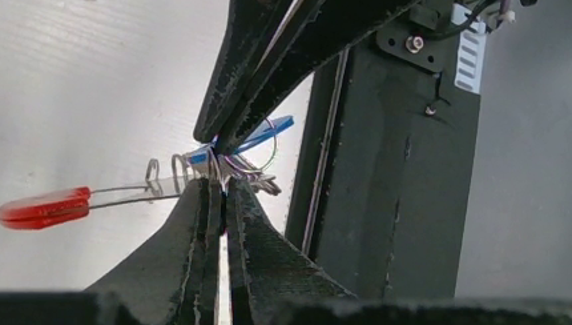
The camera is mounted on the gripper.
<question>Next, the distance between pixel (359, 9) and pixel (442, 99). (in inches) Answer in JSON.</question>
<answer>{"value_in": 15.9}</answer>
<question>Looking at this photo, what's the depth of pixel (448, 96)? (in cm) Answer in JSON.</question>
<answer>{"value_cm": 48.9}</answer>
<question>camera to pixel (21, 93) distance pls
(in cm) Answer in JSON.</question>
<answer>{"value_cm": 33.2}</answer>
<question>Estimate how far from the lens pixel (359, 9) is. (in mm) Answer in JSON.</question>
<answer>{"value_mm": 101}</answer>
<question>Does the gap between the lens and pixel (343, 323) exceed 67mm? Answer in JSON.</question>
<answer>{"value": false}</answer>
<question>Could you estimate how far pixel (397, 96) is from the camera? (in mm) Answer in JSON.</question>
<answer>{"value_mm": 466}</answer>
